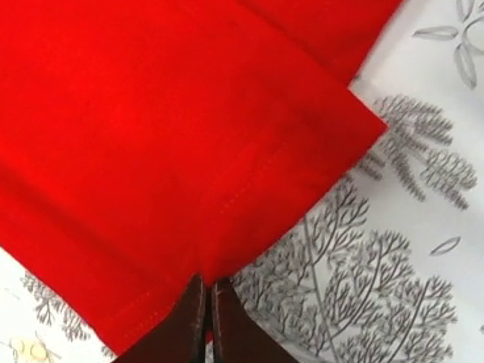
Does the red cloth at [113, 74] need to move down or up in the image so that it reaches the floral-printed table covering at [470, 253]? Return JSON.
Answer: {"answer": "down"}
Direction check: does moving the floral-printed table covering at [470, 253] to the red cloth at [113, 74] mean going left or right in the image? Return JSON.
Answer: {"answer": "left"}
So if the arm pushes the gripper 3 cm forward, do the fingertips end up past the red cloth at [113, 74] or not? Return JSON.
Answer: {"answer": false}
